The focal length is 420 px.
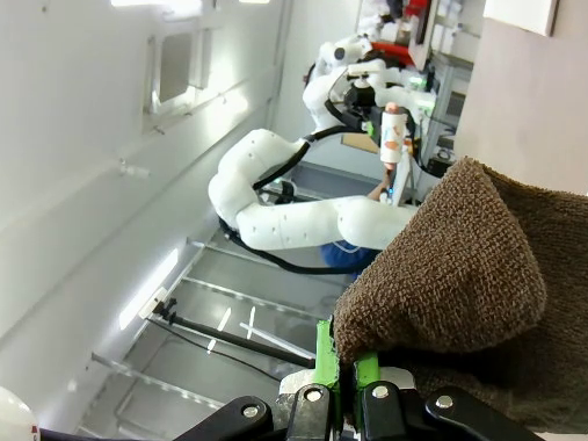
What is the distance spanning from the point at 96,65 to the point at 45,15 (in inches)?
20.21

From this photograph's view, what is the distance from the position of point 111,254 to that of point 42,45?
5.068 ft

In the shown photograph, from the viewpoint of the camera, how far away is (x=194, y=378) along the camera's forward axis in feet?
10.017

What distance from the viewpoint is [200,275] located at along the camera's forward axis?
4.068 meters

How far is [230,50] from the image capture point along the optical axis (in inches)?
150.58

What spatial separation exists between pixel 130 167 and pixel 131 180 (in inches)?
6.53

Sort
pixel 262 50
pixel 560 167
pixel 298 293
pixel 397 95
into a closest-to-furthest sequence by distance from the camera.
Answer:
pixel 560 167, pixel 397 95, pixel 298 293, pixel 262 50

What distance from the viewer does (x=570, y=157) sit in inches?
16.38

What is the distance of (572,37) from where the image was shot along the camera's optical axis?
1.408 ft

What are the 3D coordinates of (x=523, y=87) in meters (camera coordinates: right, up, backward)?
(0.378, 0.214, -0.600)

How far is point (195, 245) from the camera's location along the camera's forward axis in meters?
4.216

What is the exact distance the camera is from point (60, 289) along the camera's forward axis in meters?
2.208

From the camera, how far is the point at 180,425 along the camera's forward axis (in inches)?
105.66

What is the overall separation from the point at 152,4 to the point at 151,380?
8.665 ft

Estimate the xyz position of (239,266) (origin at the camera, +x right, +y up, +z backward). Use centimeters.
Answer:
(-55.4, -46.9, -428.1)

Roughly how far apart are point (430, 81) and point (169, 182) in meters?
2.156

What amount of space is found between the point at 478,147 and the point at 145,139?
245.1 centimetres

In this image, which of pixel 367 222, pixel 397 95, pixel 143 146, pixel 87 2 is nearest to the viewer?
pixel 367 222

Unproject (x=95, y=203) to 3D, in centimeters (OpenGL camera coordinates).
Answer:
(-120.8, 10.4, -239.0)

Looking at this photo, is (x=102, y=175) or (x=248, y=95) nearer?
(x=102, y=175)

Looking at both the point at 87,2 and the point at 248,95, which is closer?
the point at 87,2

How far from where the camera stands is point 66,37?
173.9 centimetres
